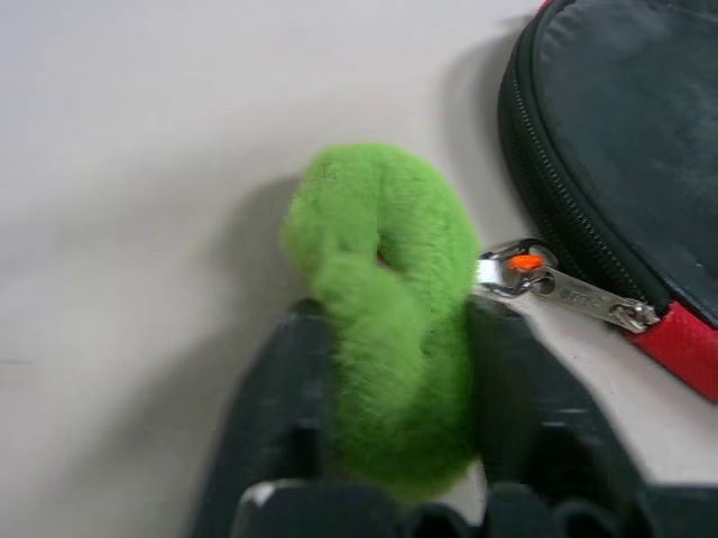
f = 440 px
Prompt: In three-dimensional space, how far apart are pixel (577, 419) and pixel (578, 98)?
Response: 11.7 cm.

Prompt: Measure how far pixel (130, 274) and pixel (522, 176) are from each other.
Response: 11.0 cm.

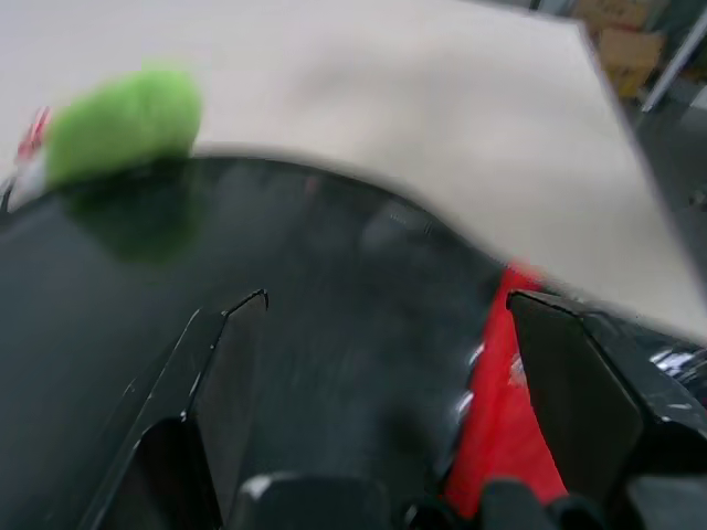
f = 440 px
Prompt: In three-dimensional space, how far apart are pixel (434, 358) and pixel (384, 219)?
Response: 6.5 cm.

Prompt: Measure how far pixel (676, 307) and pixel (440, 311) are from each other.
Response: 11.8 cm.

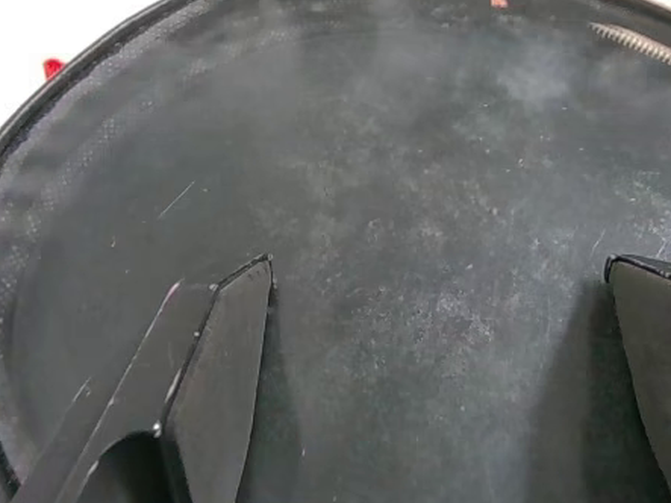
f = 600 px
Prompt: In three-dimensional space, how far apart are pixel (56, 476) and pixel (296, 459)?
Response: 4.1 cm.

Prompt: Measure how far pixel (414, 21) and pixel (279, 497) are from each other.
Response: 12.0 cm.

